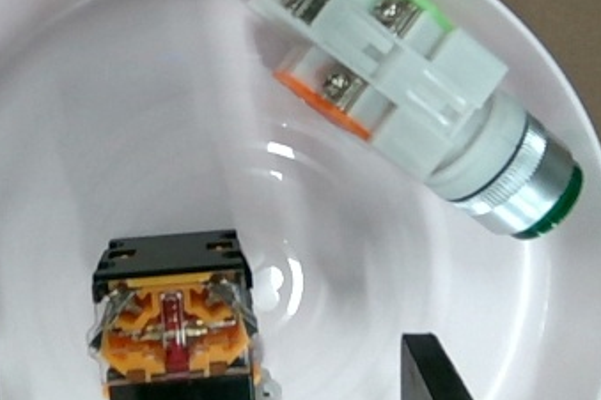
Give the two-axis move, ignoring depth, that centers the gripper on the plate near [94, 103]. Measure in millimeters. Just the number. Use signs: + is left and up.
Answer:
[+25, +58]
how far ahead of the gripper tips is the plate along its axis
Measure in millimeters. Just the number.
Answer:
9
